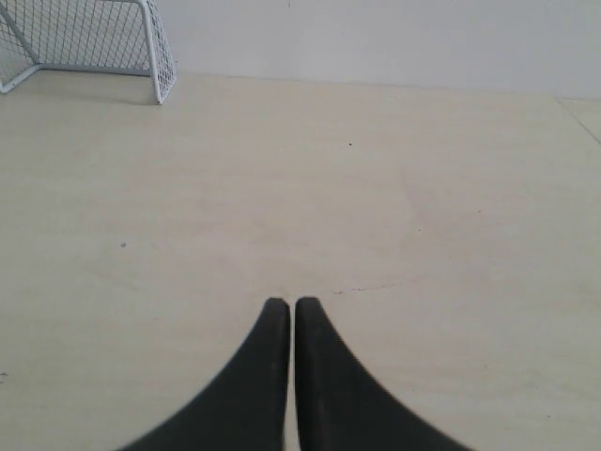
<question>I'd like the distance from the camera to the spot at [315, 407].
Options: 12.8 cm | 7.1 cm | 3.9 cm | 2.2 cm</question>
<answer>7.1 cm</answer>
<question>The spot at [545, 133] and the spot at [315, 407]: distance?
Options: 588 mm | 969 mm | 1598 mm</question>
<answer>588 mm</answer>
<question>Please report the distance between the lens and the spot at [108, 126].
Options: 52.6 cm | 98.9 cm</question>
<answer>52.6 cm</answer>
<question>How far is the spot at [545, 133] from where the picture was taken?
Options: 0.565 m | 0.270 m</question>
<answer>0.565 m</answer>
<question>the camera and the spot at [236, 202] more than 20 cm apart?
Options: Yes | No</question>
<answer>Yes</answer>
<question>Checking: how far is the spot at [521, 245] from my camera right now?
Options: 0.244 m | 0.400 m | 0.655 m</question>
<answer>0.400 m</answer>
